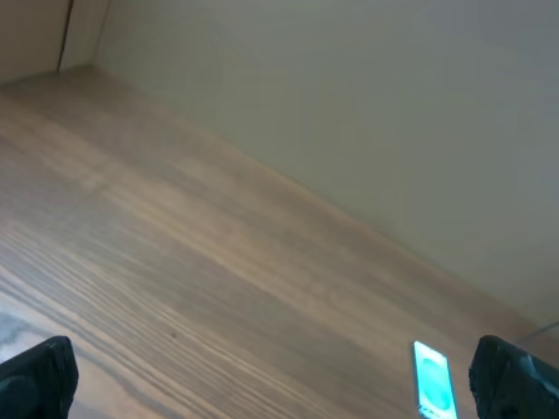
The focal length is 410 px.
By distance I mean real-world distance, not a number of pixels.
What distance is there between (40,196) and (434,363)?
66.1cm

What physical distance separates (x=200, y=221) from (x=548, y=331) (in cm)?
89.5

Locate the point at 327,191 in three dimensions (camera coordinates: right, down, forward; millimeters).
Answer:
(110, -42, 947)

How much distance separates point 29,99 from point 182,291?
45.7 centimetres

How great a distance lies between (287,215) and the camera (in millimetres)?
823

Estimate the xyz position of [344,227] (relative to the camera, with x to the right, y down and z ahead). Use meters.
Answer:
(0.144, 0.040, 0.899)

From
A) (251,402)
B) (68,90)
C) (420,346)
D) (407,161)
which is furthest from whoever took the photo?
(407,161)

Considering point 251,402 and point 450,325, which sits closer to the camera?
point 251,402

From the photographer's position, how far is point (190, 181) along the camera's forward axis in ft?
2.461

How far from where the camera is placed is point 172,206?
0.672m

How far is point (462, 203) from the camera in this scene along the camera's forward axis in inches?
34.98

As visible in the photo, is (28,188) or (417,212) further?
(417,212)

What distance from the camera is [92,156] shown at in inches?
26.39

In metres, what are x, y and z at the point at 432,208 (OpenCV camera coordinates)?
(0.342, -0.001, 0.910)

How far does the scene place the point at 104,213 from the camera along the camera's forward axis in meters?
0.585

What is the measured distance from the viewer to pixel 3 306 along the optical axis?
415 mm

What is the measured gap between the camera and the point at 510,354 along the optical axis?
0.084 m

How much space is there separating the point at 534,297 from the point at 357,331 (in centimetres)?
56.6

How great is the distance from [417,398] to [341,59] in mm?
621

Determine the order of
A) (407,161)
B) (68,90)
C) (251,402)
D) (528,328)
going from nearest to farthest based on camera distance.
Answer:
1. (251,402)
2. (68,90)
3. (407,161)
4. (528,328)

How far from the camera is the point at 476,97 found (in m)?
0.785

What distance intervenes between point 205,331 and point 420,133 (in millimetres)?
593

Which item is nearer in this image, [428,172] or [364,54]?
[364,54]
